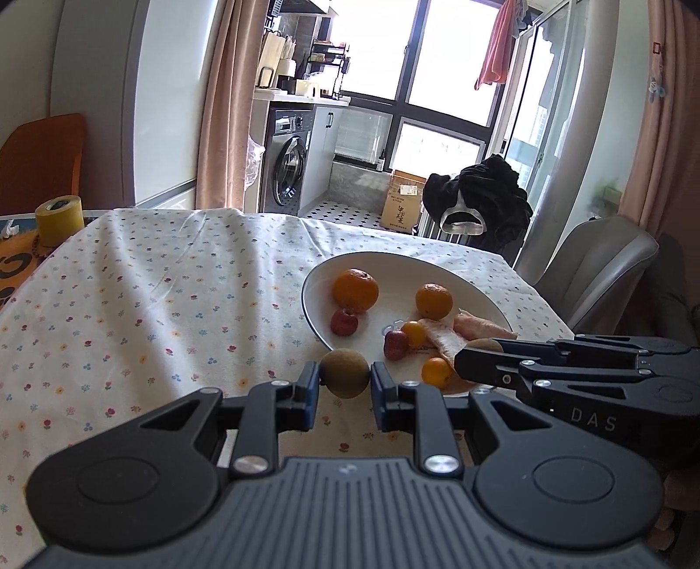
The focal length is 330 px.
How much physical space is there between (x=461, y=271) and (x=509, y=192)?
86.1 centimetres

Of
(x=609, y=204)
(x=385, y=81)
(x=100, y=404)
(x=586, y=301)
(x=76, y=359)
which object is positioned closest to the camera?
(x=100, y=404)

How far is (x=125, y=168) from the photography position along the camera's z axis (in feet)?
2.436

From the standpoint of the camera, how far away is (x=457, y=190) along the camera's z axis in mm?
1185

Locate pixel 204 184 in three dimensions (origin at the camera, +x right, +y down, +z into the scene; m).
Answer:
(-0.537, -0.406, 1.099)

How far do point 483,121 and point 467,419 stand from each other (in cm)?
292.7

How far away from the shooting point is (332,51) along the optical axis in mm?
2228

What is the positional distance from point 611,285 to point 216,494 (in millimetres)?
1029

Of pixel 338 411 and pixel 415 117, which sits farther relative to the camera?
pixel 415 117

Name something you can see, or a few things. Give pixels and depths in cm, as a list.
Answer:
- flowered tablecloth (153, 307): 26.5 cm
- kiwi (344, 373): 14.6 cm

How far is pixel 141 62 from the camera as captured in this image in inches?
22.92

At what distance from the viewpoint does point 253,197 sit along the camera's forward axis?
5.169 ft

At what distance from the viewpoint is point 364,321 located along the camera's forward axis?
0.318m

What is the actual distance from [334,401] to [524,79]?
2362mm

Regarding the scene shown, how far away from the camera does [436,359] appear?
0.256 m

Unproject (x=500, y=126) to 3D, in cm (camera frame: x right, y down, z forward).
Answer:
(125.1, -134.4, 218.8)

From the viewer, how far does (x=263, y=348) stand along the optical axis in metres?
0.260

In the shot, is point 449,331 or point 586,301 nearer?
point 449,331
